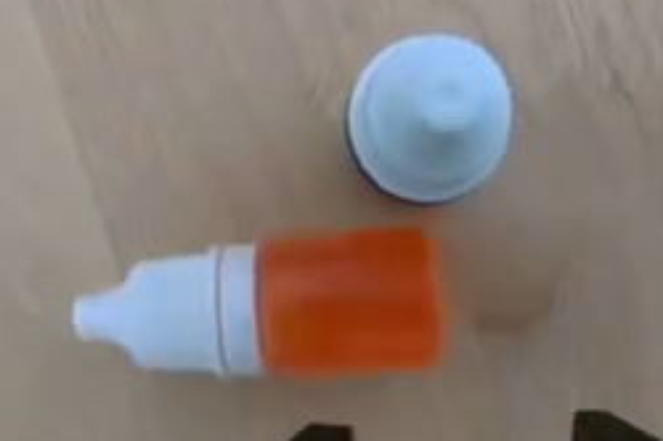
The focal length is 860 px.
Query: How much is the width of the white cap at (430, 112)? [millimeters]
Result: 17
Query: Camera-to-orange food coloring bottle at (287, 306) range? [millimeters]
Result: 106
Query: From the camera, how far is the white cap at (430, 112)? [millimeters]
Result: 79
